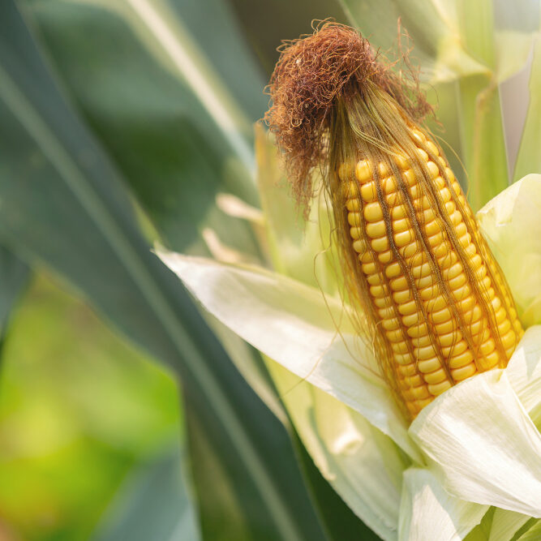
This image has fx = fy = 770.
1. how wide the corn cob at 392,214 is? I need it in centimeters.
5
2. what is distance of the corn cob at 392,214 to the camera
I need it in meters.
0.29
